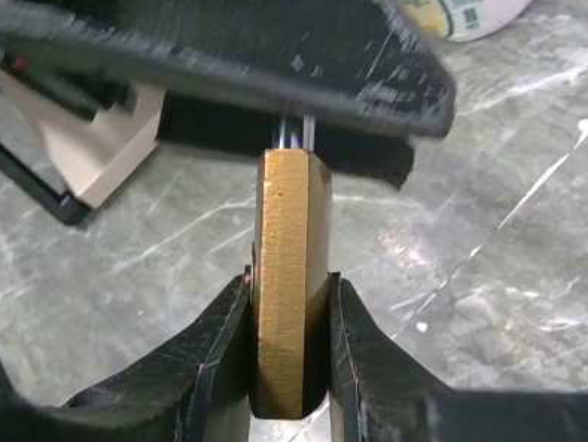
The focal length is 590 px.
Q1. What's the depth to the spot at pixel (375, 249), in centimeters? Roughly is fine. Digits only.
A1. 38

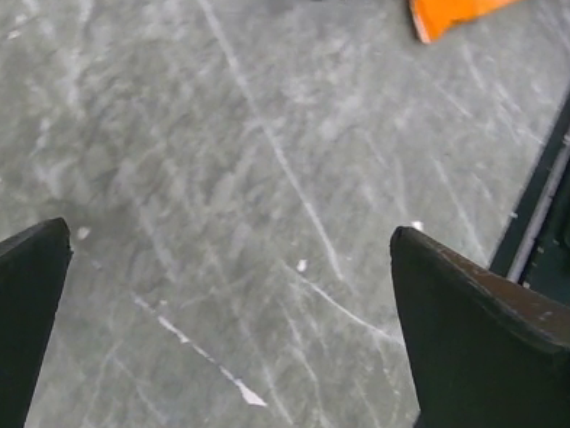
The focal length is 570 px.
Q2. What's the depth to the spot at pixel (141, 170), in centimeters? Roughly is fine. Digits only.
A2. 34

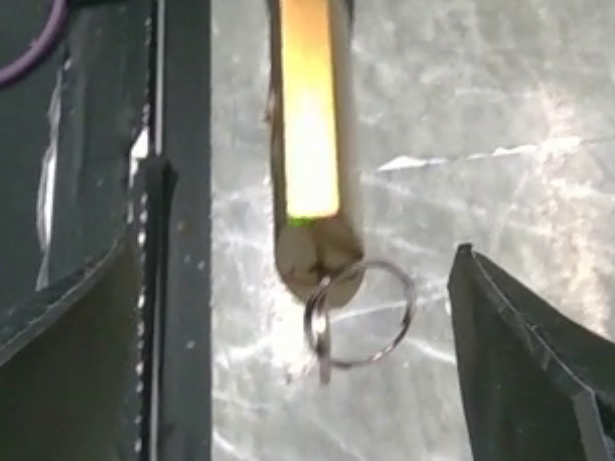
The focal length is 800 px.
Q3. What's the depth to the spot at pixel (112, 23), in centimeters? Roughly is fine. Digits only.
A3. 53

